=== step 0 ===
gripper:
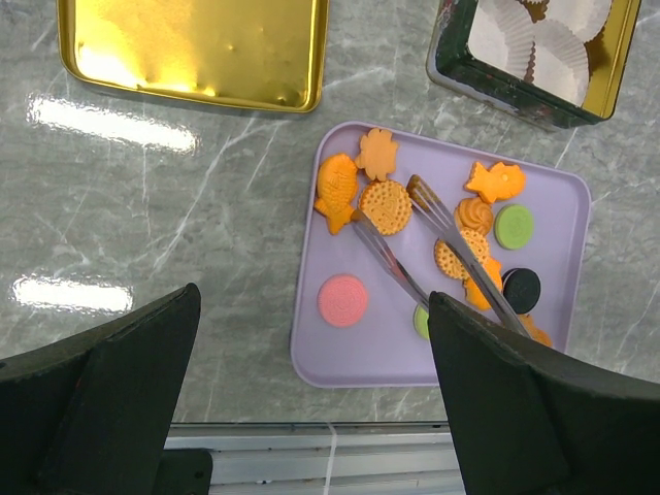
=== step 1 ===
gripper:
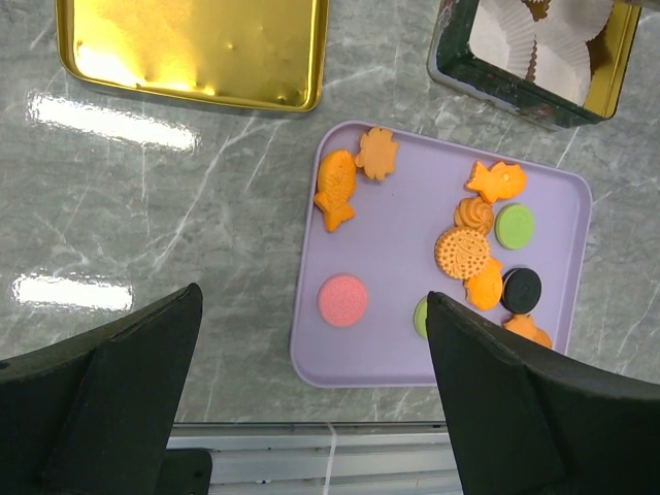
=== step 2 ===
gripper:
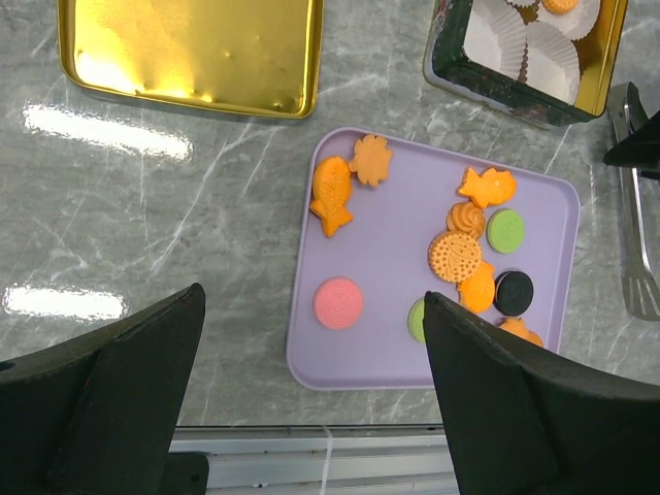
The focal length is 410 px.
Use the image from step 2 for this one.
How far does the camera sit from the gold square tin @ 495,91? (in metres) The range from the camera to the gold square tin @ 495,91 is 0.356m.
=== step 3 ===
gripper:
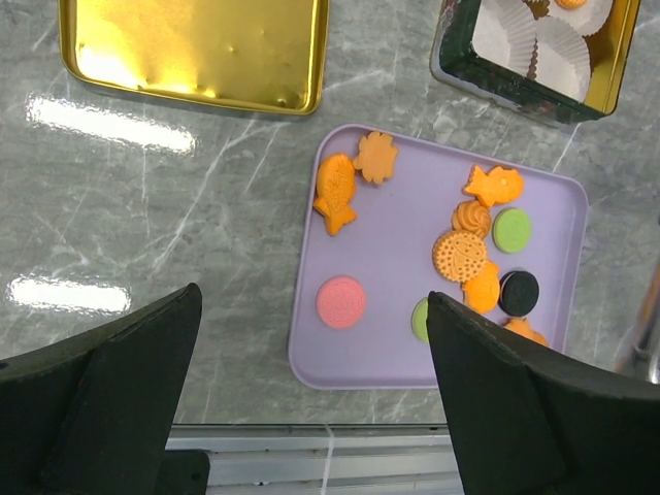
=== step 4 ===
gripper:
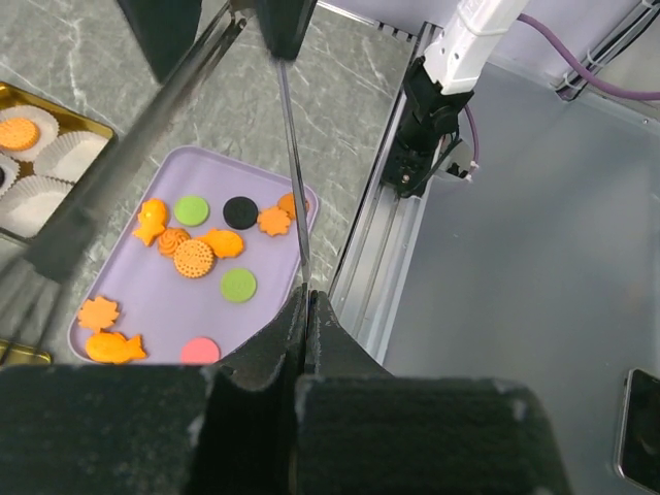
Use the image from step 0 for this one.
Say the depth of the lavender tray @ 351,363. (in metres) Along the camera's viewing axis, the lavender tray @ 351,363 is 0.355m out.
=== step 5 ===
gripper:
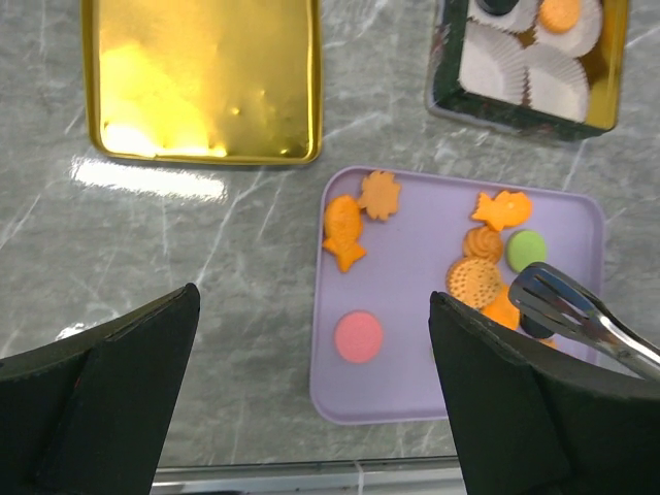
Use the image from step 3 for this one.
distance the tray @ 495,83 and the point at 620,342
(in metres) As the crow flies, the tray @ 495,83 to the point at 620,342 is 0.360m.
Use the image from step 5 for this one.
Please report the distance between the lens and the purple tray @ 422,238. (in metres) Relative to the camera, the purple tray @ 422,238 sits at a depth of 0.370m.
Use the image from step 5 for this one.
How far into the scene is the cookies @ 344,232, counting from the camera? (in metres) The distance between the lens and the cookies @ 344,232 is 0.332m.
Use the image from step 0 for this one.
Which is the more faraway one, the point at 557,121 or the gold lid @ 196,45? Out of the point at 557,121 and the gold lid @ 196,45, the one further from the camera is the point at 557,121.
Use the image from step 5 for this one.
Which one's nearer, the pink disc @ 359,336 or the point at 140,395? Between the pink disc @ 359,336 and the point at 140,395, the one closer to the camera is the point at 140,395.
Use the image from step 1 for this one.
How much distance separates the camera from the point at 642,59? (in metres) The distance between the camera and the point at 642,59 comes out to 0.441m.
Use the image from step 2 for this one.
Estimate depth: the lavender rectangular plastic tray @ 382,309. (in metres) The lavender rectangular plastic tray @ 382,309 appears at a camera distance of 0.365m.
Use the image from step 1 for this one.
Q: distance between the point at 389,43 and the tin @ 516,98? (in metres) The vector from the point at 389,43 to the tin @ 516,98 has a length of 0.122m.
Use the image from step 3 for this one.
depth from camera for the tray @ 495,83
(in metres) From where the picture was taken, the tray @ 495,83 is about 0.343m away.
